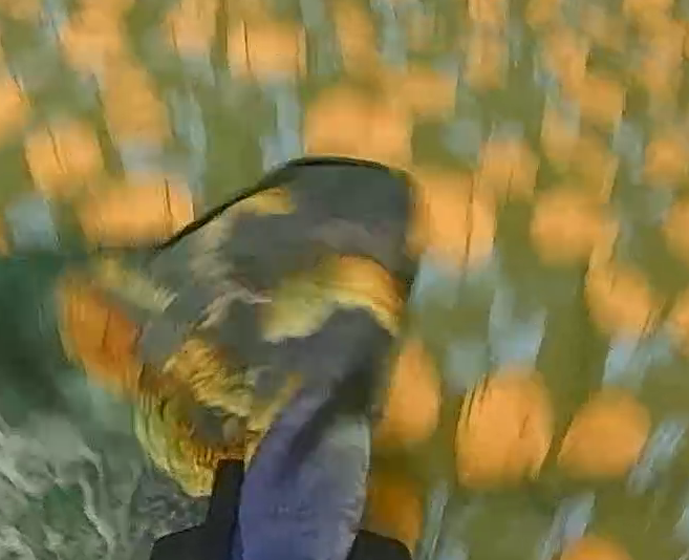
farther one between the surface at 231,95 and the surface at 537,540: the surface at 231,95
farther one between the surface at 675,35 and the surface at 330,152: the surface at 675,35
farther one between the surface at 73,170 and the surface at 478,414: the surface at 73,170
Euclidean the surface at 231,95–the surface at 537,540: 251 millimeters
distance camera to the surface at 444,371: 226 millimeters
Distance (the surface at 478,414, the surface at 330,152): 142 millimeters
